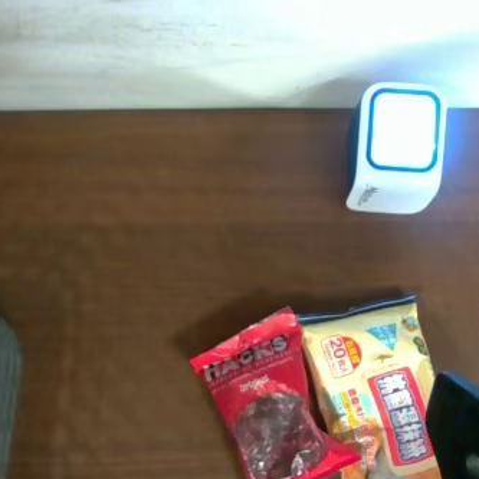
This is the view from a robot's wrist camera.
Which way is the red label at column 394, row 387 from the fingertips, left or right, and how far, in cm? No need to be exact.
Right by 19 cm.
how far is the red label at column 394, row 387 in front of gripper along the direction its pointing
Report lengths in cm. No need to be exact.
27 cm.
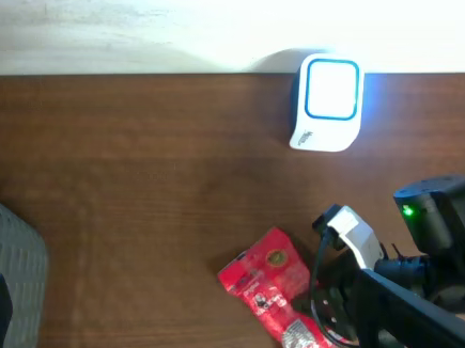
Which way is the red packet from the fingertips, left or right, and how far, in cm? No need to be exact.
Right by 11 cm.
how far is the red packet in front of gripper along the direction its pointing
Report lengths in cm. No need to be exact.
28 cm.
